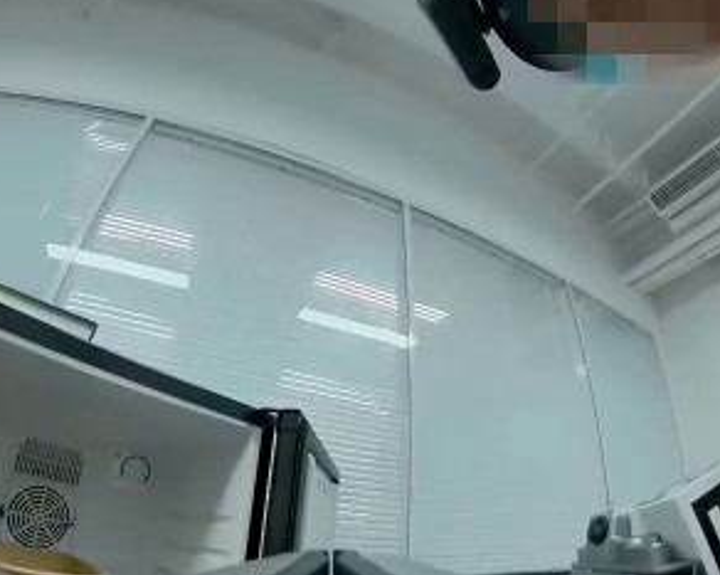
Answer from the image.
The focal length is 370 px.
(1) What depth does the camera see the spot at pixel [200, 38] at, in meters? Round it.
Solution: About 1.79m from the camera.
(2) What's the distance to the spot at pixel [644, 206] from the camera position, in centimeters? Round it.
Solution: 260cm or so.
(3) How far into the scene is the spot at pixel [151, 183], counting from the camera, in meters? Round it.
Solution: Its depth is about 1.18m.
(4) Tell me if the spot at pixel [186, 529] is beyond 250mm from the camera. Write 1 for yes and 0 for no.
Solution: 1
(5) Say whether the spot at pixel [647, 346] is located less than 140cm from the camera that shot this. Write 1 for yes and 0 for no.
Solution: 0
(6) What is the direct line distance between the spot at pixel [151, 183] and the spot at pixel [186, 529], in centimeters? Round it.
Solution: They're about 115cm apart.
